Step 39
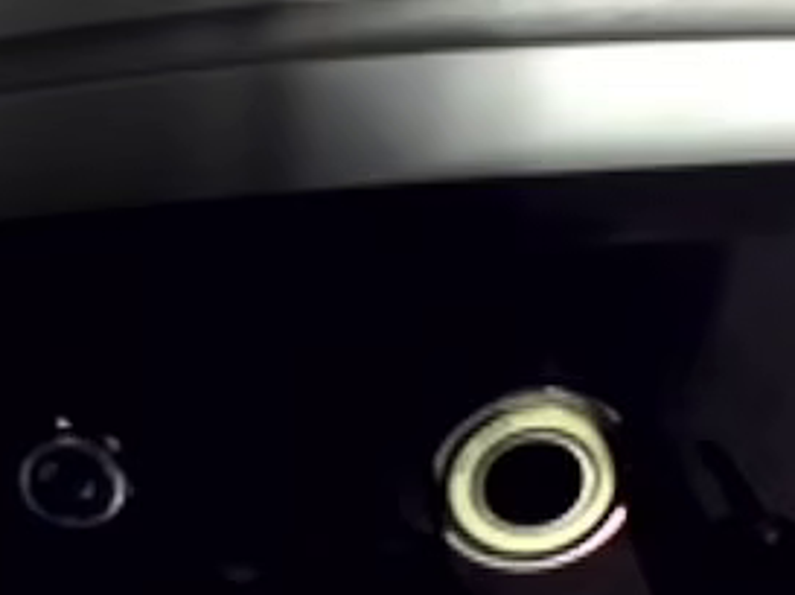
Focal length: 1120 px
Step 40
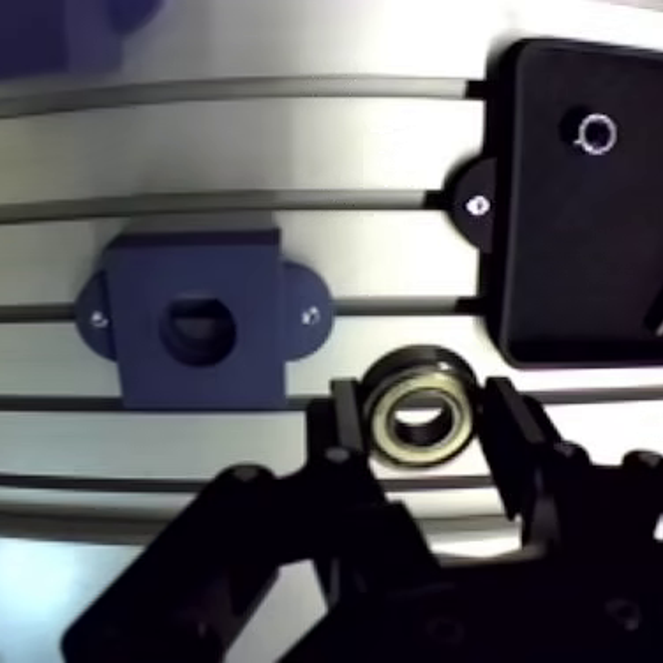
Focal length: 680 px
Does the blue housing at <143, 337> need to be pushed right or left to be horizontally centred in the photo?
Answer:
Right
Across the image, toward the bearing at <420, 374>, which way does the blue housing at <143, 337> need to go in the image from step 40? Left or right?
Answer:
Right
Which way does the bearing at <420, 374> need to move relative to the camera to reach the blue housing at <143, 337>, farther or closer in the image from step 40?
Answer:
Farther
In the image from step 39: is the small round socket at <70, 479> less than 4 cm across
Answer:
Yes
